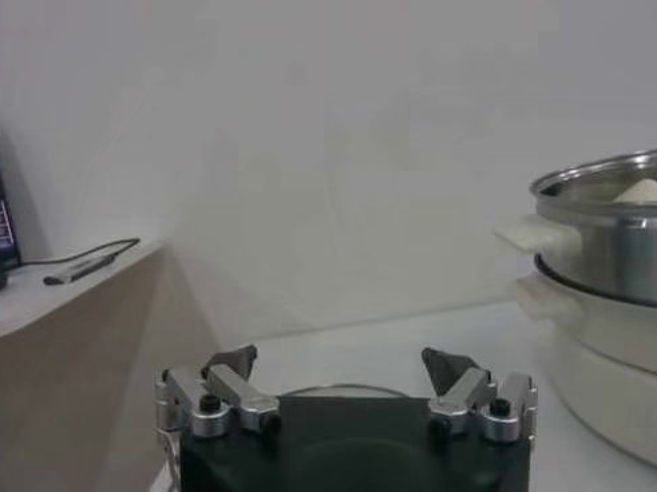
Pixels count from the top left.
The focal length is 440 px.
1. Along the viewing direction, how far away is point (644, 32)?
596mm.
2. What distance is point (214, 95) from the camera at?
667mm.
3. Would point (388, 305) be more than 1000mm from the camera in this shot? True or false?
False.
